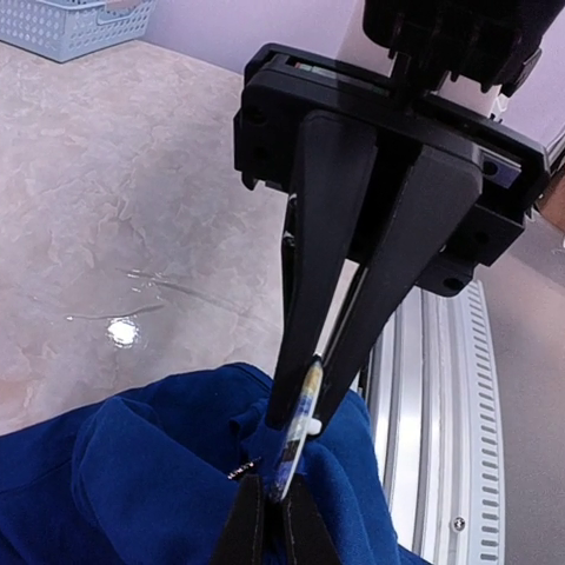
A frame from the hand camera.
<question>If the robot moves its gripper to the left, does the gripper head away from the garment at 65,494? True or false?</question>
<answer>False</answer>
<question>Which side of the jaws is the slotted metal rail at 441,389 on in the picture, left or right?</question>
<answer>right</answer>
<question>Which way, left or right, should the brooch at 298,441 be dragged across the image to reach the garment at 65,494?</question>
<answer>left</answer>
